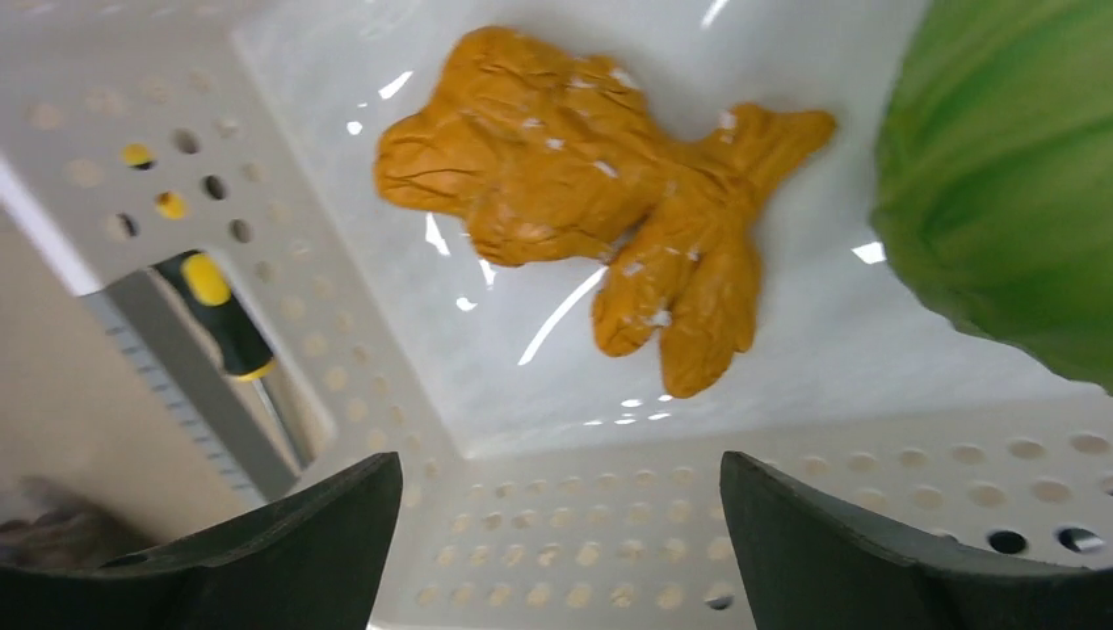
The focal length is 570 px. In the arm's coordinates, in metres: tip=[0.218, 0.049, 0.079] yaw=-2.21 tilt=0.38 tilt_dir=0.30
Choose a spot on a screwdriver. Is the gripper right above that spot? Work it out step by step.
Screwdriver: pixel (187, 269)
Going straight down, the gripper lands at: (607, 352)
Offset right in the picture ~ -0.162 m
Offset up in the picture ~ 0.015 m
Picture right, in the arm's axes = (cos(yaw), sin(yaw)) = (cos(-2.21), sin(-2.21)) = (-0.597, -0.803)
Picture up, in the arm's axes = (-sin(yaw), cos(yaw)) = (0.803, -0.597)
Move = offset right * picture right + offset up * picture up = -0.162 * (-0.597, -0.803) + 0.015 * (0.803, -0.597) = (0.109, 0.121) m
New position = tip + move = (0.218, 0.049) + (0.109, 0.121) = (0.327, 0.170) m
Distance to move = sqrt(0.109**2 + 0.121**2) = 0.163 m
Lined up (within 0.02 m)? 0.163 >= 0.02, so no
